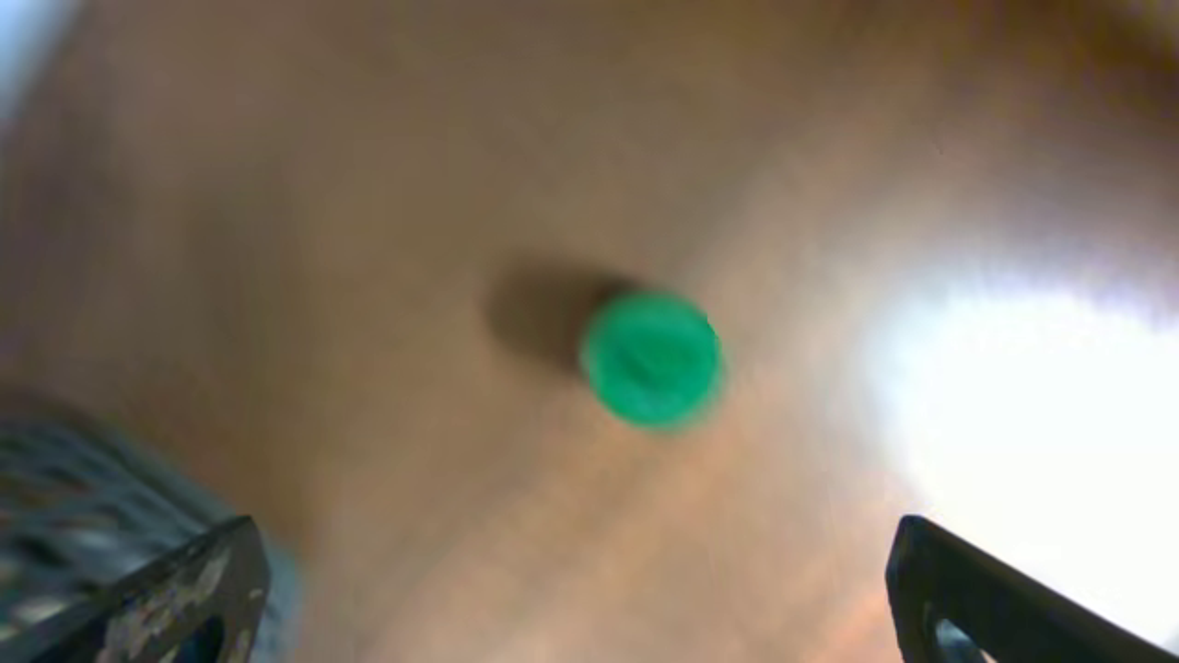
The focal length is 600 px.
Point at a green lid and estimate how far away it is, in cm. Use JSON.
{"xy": [649, 341], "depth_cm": 28.6}
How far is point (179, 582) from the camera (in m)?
0.074
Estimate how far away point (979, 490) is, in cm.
36.7
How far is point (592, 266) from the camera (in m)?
0.366
